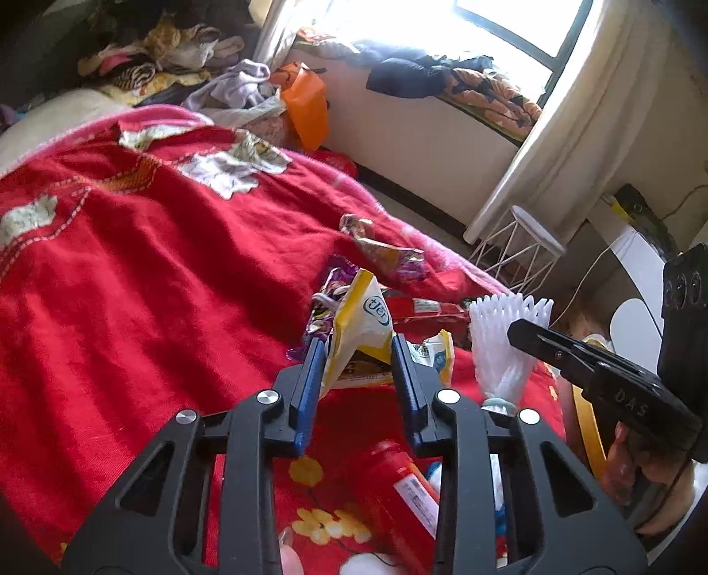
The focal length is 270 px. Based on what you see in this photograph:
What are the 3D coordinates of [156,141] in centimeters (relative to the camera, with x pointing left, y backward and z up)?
(26.2, -25.4, 18.6)

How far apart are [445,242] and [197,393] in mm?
1427

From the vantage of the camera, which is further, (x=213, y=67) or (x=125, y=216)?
(x=213, y=67)

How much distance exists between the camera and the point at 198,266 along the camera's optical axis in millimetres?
167

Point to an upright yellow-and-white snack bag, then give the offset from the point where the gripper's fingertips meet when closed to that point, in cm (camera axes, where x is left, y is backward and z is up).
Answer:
(361,327), offset (-0.3, 1.5, 1.5)

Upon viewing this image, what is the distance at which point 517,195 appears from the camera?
1.050 metres

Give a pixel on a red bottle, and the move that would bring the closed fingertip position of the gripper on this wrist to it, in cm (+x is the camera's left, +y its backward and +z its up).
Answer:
(412,491), offset (-2.7, 3.4, -6.3)

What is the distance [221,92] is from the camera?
88.2 cm

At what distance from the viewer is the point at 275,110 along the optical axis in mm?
1002

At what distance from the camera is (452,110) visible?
109.6 centimetres

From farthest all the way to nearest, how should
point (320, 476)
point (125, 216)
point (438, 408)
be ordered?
point (125, 216)
point (320, 476)
point (438, 408)

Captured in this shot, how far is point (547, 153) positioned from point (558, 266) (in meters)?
0.641

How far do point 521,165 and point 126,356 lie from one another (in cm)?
128.5

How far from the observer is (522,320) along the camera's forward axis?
0.480ft

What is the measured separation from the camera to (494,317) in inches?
6.42

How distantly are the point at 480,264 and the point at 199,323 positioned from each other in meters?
1.283

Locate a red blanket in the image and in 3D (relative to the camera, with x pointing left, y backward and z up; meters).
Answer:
[133, 274], at (0.153, -0.143, 0.005)

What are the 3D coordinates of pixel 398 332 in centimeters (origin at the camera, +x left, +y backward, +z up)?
(-3.3, -19.9, -3.8)

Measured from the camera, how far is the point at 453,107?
42.60 inches

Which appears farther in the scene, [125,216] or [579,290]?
[579,290]
